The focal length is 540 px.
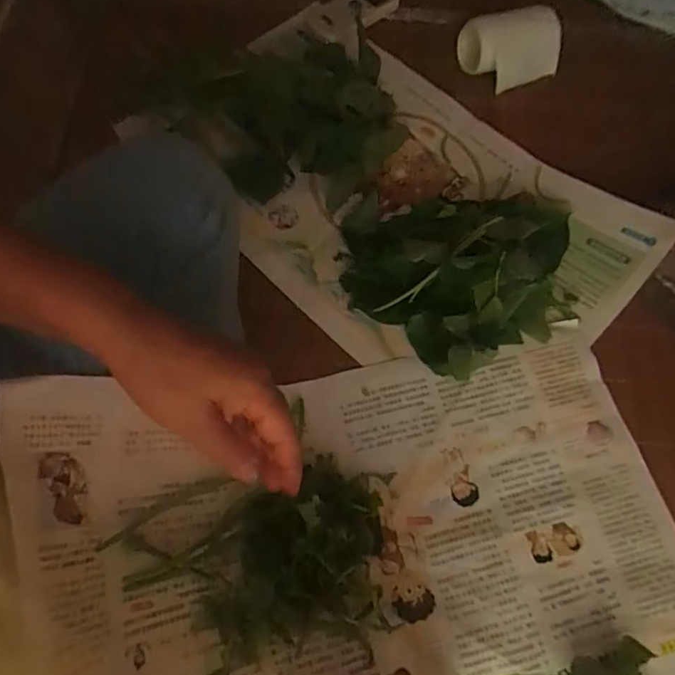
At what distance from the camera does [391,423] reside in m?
0.51

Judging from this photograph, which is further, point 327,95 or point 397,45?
point 397,45

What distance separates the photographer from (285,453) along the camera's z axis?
1.104 ft

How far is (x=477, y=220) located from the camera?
57.1 cm

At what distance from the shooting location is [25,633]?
28.3cm

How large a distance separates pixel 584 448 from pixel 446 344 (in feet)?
0.53

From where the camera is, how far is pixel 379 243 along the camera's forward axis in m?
0.59

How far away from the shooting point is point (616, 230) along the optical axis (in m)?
0.62

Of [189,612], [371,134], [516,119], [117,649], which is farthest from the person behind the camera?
[516,119]

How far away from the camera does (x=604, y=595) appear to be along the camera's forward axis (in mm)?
461

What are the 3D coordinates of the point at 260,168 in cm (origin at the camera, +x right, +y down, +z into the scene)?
(-9.0, -19.7, 62.8)

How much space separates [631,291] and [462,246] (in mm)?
206

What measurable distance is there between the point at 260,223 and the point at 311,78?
0.21 meters

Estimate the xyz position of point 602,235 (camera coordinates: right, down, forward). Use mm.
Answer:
(304, -117, 621)

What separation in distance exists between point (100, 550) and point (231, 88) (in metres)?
0.56

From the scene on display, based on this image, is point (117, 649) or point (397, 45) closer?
point (117, 649)

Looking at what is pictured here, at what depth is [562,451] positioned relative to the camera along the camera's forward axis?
1.678ft

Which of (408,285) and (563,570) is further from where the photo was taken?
(408,285)

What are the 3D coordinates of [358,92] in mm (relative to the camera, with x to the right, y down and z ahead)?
(26, -301, 665)

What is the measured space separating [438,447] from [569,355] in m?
0.18

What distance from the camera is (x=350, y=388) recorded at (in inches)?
20.25

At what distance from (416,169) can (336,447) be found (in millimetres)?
361

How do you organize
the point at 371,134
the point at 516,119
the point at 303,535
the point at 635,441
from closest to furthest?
the point at 303,535
the point at 635,441
the point at 371,134
the point at 516,119
